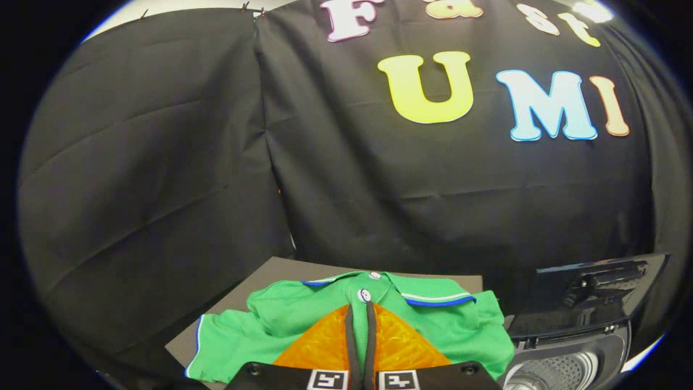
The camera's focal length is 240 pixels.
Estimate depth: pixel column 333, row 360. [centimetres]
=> Approximately 7.4 cm
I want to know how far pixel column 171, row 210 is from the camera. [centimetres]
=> Approximately 60.1 cm
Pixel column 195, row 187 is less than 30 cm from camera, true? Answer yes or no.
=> No
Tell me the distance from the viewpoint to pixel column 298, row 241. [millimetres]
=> Approximately 966 mm
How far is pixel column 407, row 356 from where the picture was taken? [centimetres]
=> Approximately 7.5 cm
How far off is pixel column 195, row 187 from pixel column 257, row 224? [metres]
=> Approximately 0.282 m
